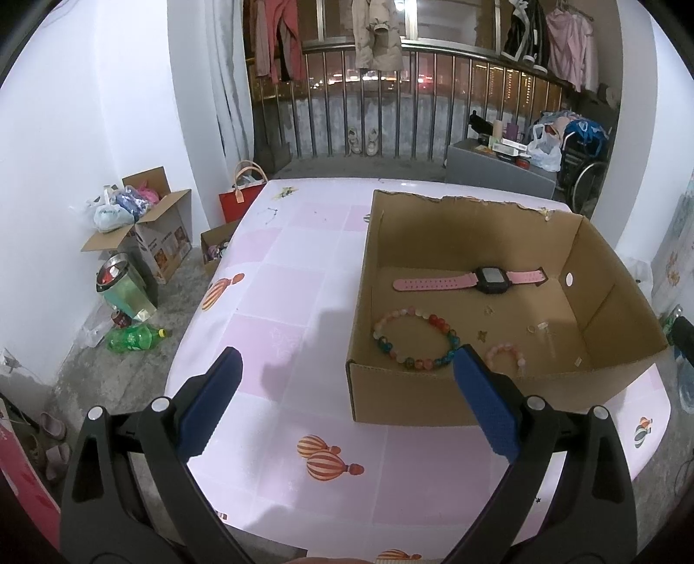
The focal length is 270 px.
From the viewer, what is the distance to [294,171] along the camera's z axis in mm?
2020

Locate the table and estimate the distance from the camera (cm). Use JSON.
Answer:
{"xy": [278, 278], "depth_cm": 36.2}

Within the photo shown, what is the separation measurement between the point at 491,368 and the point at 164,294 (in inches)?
49.69

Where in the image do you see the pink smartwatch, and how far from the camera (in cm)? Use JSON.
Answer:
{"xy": [471, 280], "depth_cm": 32.6}

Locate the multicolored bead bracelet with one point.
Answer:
[414,336]

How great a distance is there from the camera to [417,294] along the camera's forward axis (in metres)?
0.326

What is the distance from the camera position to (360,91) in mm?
1822

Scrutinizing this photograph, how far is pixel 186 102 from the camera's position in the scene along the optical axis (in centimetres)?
79.9

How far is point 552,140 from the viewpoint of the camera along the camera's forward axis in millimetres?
914

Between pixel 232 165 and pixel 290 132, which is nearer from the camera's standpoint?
pixel 232 165

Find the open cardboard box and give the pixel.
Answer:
[616,278]

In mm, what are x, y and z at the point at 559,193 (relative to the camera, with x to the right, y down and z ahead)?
(1427, -567, 1323)

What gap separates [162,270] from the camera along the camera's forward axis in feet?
3.419

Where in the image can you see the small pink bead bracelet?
(505, 358)

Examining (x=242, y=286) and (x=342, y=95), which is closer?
(x=242, y=286)

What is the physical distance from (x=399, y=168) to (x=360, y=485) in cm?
210.1

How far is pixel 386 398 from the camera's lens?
16.5 centimetres

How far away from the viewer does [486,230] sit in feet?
0.990

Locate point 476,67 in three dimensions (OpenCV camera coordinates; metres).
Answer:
(1.033, -1.694, 1.475)

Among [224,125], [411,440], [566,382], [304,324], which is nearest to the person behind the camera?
[566,382]

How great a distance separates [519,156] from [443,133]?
1195 millimetres

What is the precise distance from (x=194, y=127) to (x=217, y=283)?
0.979 metres
